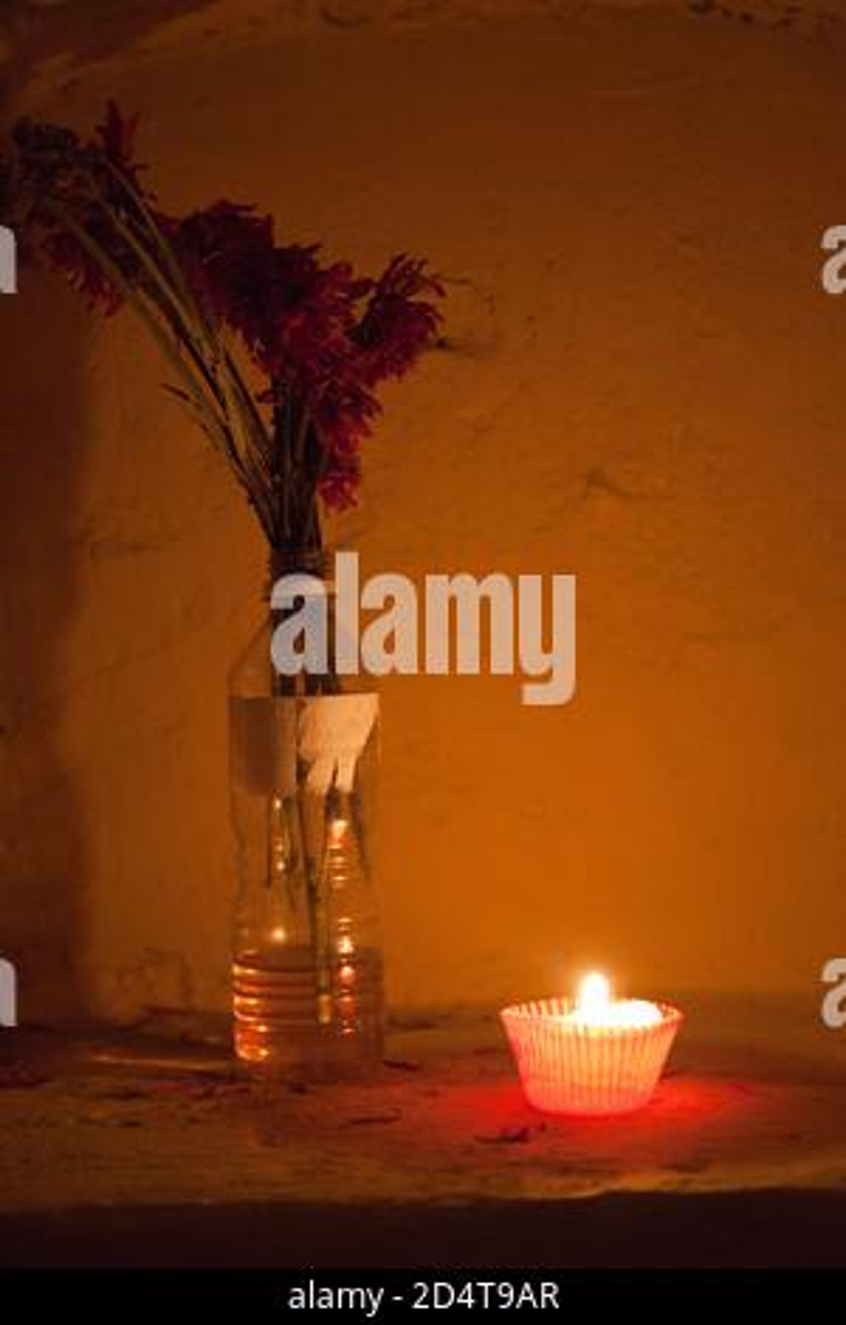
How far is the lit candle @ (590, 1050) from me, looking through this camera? 1.26 m
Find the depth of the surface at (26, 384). 1.48 m
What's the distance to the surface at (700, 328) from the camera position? 1.45 m
